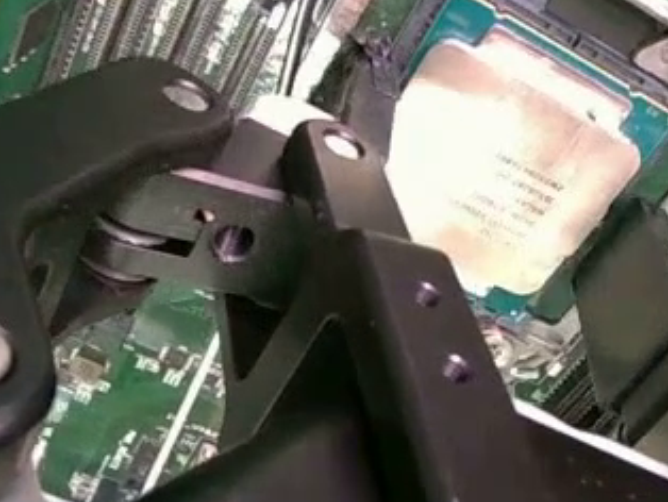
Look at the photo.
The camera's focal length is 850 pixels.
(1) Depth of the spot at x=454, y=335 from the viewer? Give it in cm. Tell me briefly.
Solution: The spot at x=454, y=335 is at a depth of 8.4 centimetres.
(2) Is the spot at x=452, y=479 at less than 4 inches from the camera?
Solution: Yes.
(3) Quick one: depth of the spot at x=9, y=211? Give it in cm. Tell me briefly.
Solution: The spot at x=9, y=211 sits 8.0 centimetres from the camera.
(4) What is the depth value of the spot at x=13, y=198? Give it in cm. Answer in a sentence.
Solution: In camera coordinates, the spot at x=13, y=198 has a depth of 8.2 centimetres.
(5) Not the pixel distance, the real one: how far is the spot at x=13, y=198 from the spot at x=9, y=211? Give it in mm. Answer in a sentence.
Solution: The vector from the spot at x=13, y=198 to the spot at x=9, y=211 has a length of 2 millimetres.
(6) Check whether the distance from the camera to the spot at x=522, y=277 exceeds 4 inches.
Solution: Yes.
